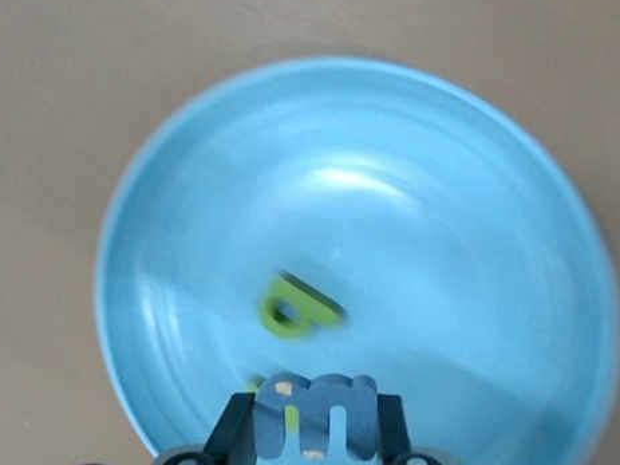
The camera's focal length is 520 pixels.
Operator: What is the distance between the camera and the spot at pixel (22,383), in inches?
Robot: 10.8 inches
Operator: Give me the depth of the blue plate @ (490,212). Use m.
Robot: 0.187 metres
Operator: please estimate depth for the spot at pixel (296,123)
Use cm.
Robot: 19.9 centimetres
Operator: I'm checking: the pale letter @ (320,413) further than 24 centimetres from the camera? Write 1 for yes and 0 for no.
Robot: 0
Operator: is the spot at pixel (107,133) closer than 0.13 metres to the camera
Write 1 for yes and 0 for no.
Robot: 0
